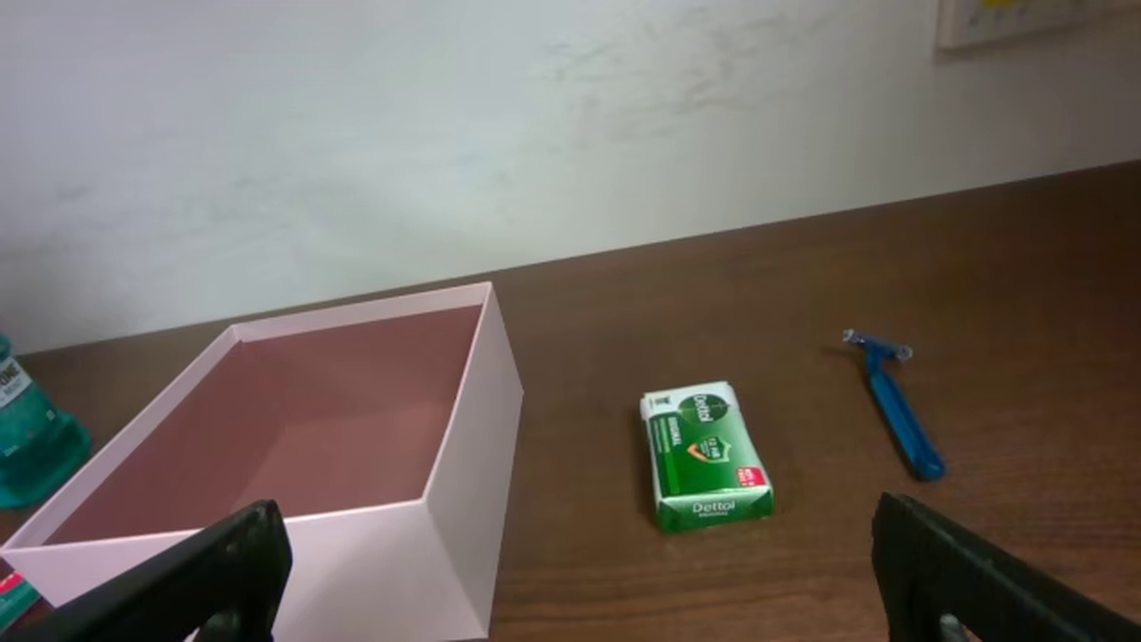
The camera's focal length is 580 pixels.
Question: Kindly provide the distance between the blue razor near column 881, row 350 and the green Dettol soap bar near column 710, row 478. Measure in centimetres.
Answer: About 16.9 centimetres

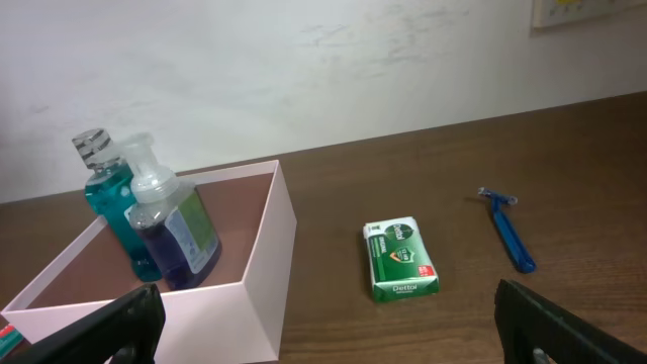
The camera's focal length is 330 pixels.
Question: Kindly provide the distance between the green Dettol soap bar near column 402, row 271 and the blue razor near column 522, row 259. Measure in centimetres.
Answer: About 11.2 centimetres

